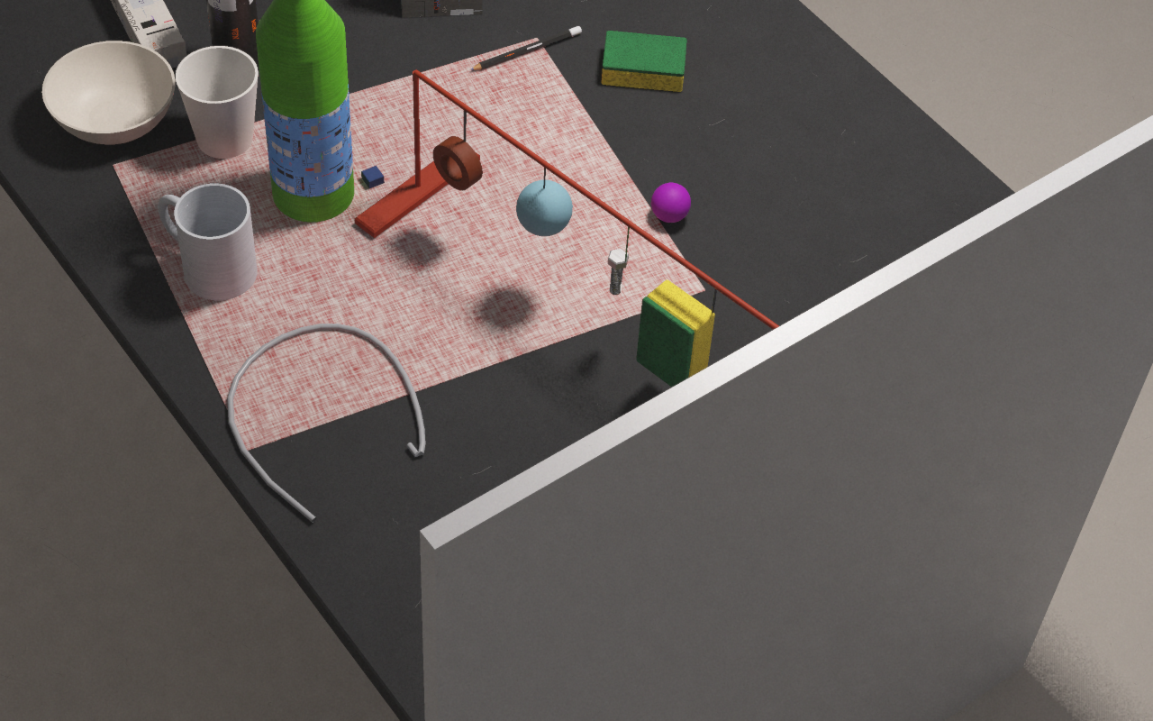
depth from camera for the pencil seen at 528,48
around 2.37m
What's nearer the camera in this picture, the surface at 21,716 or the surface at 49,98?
the surface at 49,98
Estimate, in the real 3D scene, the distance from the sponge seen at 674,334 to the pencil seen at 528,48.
around 0.54m
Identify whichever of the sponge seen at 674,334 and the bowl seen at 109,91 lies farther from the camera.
the bowl
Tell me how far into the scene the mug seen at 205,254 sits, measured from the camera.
around 2.08m
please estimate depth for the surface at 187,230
around 2.13m
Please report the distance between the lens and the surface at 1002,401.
around 2.04m
